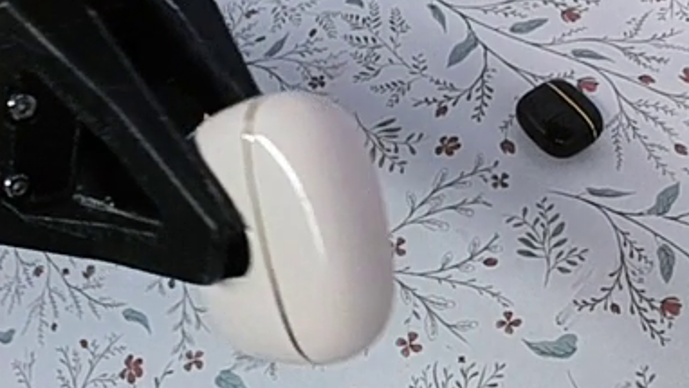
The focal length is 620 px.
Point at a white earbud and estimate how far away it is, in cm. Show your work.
Pixel: (285, 156)
Edges: (289, 94), (301, 361)
Span in the image = √((301 - 289)² + (361 - 94)²) = 267 px
Physical span ≈ 5.0 cm
Distance from the camera = focal length × physical span / span in the image = 620 × 5.0 / 267 = 11.6 cm
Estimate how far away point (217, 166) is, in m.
0.11
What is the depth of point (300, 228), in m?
0.11
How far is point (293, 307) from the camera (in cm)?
10.9
